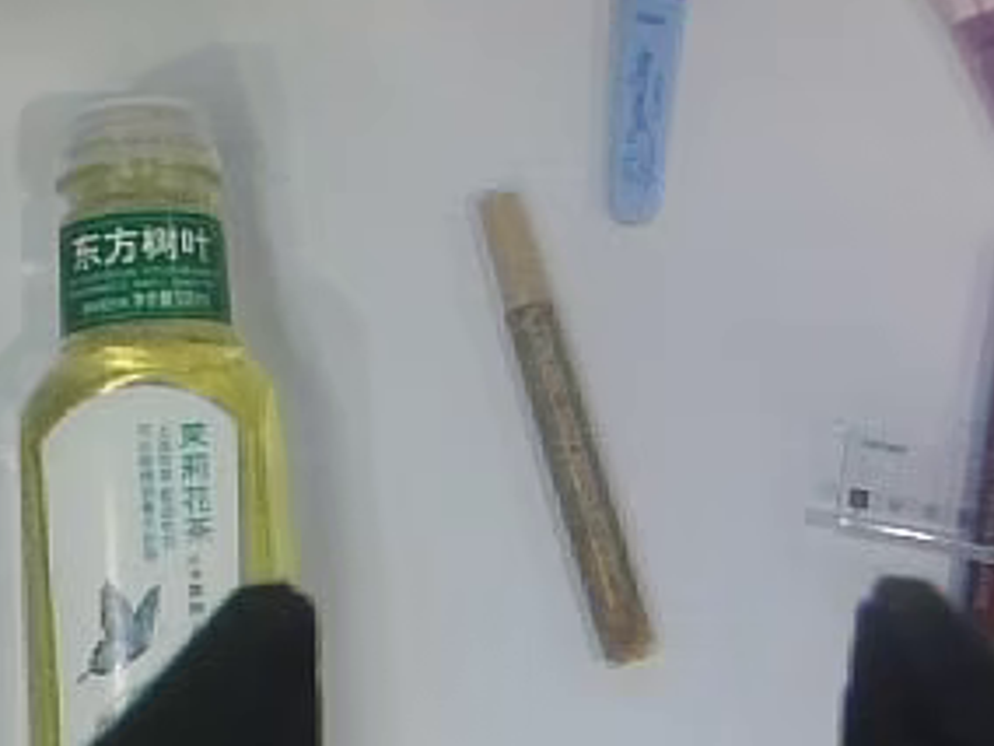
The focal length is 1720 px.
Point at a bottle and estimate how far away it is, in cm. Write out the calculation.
Position in the image: (152, 425)
Opposite edges: (24, 443), (282, 434)
Size in the image = √((282 - 24)² + (443 - 434)²) = 258 px
Real size ≈ 5.9 cm
Distance from the camera = focal length × real size / size in the image = 1720 × 5.9 / 258 = 39.3 cm
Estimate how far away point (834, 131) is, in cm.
49.8
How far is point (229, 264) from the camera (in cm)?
46.6
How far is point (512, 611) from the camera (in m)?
0.454
